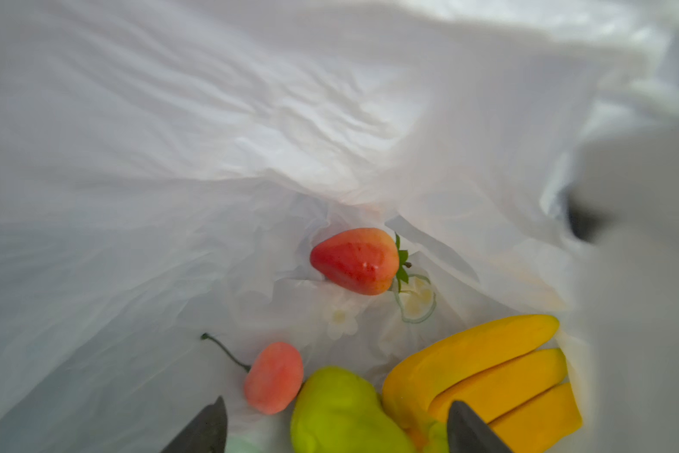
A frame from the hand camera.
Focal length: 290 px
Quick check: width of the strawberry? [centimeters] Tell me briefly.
6.6 centimeters wide.
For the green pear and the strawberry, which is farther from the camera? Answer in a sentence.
The strawberry is further away.
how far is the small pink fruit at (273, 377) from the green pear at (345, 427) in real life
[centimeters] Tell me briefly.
Straight line: 5.6 centimeters.
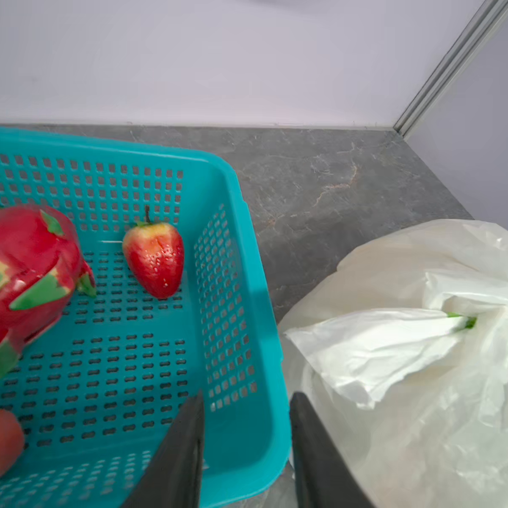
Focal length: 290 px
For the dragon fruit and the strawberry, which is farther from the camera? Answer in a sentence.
The strawberry is further away.
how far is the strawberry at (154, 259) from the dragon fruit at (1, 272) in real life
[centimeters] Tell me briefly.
Straight line: 12.0 centimeters.
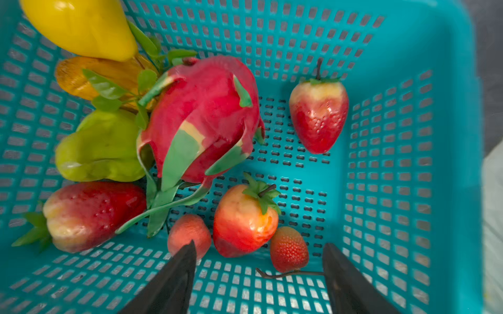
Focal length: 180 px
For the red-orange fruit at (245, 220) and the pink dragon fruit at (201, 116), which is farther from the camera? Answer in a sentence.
The red-orange fruit is further away.
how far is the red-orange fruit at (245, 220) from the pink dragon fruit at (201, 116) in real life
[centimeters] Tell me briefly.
Straight line: 9.4 centimeters.
